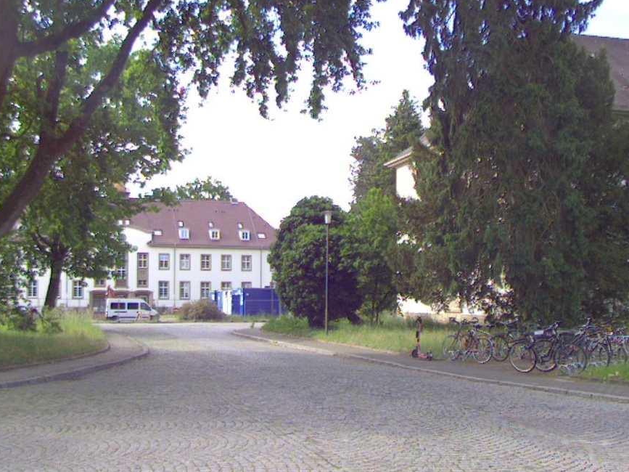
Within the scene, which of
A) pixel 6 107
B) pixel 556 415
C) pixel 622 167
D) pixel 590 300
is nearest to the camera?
pixel 556 415

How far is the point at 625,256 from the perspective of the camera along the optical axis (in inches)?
1165

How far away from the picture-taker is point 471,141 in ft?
94.4

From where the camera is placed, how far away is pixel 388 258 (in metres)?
32.1

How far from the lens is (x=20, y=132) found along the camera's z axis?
24.7 m

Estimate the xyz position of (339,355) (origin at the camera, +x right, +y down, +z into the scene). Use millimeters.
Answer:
(697, 3344, 20820)

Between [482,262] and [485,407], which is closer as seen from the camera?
[485,407]

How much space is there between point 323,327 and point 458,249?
818cm

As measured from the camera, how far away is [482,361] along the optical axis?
1859 cm

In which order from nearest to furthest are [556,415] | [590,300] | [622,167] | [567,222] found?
[556,415], [567,222], [622,167], [590,300]

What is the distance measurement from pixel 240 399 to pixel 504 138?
19.3 metres

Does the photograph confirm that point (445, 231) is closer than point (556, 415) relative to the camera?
No

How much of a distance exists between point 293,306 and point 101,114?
55.1 ft

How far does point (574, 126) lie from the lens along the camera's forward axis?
27.9 meters

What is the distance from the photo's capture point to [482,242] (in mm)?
25676

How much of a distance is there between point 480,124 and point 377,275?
13316 mm

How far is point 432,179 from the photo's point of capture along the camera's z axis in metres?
28.7

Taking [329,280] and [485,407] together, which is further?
[329,280]

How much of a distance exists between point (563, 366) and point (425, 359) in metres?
4.31

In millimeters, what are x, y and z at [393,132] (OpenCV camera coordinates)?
(6155, -7897, 58426)

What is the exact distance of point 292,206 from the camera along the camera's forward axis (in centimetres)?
3709

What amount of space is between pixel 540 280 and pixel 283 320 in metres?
16.9

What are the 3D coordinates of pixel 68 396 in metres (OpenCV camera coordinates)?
(-3.94, 2.47, 11.03)
